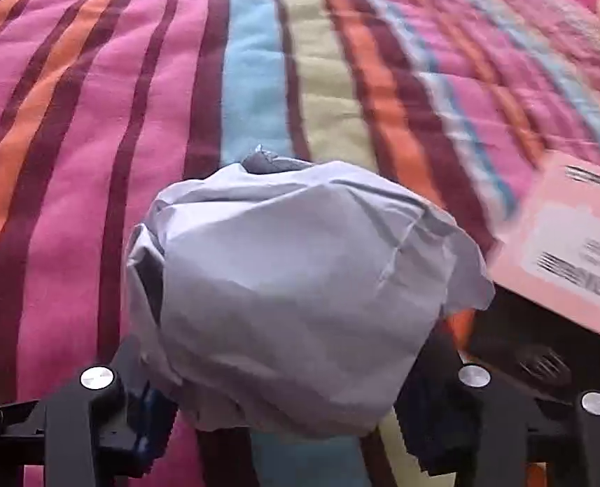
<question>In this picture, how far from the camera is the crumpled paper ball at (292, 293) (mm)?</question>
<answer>67 mm</answer>
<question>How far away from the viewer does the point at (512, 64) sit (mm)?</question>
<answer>303 mm</answer>
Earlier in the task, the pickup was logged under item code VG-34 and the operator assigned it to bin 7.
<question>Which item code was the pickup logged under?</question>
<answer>Item code VG-34.</answer>
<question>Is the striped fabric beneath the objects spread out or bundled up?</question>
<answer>The striped fabric is spread out, with slight ripples in its surface.</answer>
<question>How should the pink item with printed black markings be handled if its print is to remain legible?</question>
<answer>It should be held by its edges so that the printed surface is not rubbed or creased.</answer>
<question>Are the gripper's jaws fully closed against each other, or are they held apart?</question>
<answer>The gripper's jaws are held apart, with an object between them.</answer>
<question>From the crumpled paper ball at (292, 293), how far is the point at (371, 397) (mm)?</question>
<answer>23 mm</answer>
